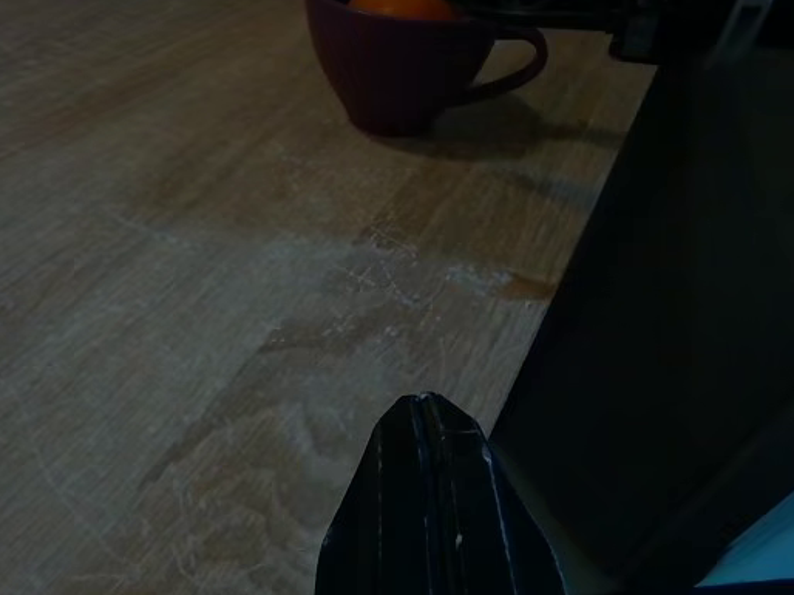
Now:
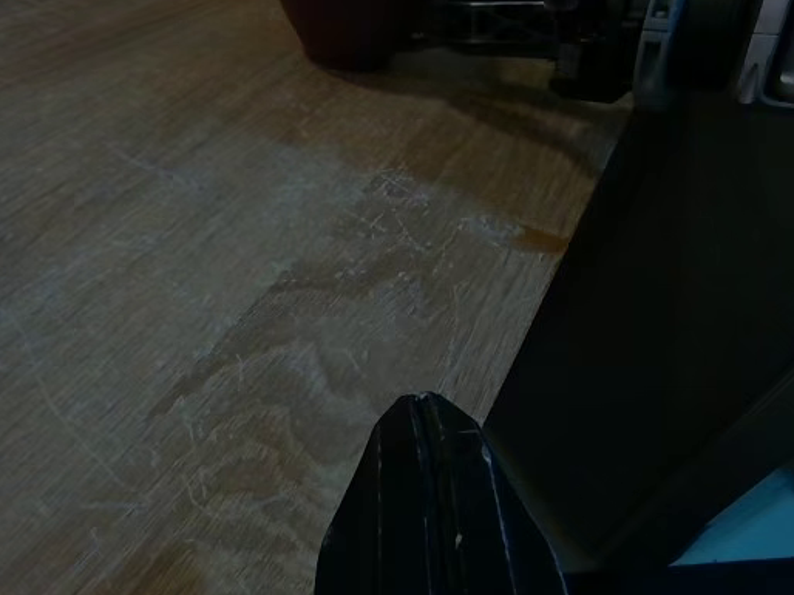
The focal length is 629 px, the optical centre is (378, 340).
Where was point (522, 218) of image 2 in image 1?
[510, 265]
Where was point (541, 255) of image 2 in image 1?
[528, 303]
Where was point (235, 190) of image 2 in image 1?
[227, 249]
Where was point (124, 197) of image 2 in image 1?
[120, 261]
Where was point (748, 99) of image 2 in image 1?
moved
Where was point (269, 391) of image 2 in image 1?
[257, 455]
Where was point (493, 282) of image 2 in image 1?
[479, 333]
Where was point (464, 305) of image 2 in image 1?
[450, 358]
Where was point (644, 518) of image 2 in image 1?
[663, 540]
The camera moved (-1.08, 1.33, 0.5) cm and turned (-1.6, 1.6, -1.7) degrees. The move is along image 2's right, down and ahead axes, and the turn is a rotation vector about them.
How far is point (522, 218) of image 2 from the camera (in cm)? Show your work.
Match in image 1: (510, 265)
Lens distortion: small
With the camera's turn undone = (510, 265) rotated by (1.6, -1.6, 1.7) degrees = (495, 251)
Parallax in y = 251 - 218 = 33 px
Pixels from centre = 251 - 340 = -89 px
Depth = (focal length * move down - pixels from centre * move ahead) / parallax = (629 * 1.33 - (-89) * 0.5) / 33 = (836.57 - (-44.5)) / 33 = 881.07 / 33 = 26.7 cm
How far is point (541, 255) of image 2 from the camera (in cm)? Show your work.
Match in image 1: (528, 303)
Lens distortion: small
With the camera's turn undone = (528, 303) rotated by (1.6, -1.6, 1.7) degrees = (511, 290)
Parallax in y = 290 - 255 = 35 px
Pixels from centre = 290 - 340 = -50 px
Depth = (focal length * move down - pixels from centre * move ahead) / parallax = (629 * 1.33 - (-50) * 0.5) / 35 = (836.57 - (-25)) / 35 = 861.57 / 35 = 24.6 cm
